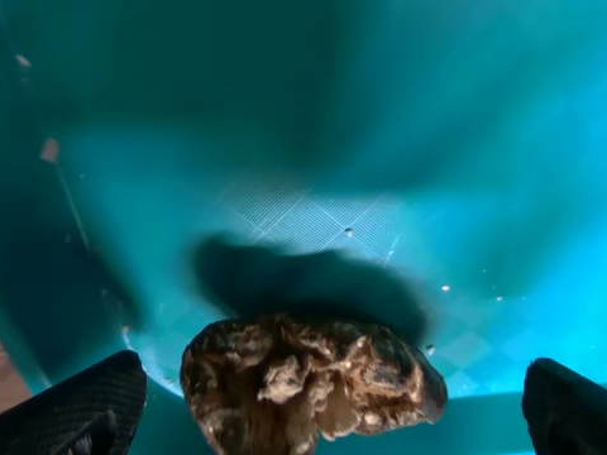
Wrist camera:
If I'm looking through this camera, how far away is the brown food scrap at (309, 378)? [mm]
88 mm
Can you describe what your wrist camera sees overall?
A lumpy brown object with a rough, glossy surface sits near the bottom of the view, between two dark gripper fingers. Beneath it is a teal surface with a faint pattern of crossing lines, some shadows and a few small crumbs or specks.
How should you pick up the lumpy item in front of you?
Close the fingers gently around its sides, since its uneven surface could crumble or slip.
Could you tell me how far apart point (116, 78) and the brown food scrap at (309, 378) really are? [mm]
69 mm
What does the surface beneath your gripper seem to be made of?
It looks like smooth, slightly shiny plastic.
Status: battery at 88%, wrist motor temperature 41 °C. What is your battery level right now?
88%
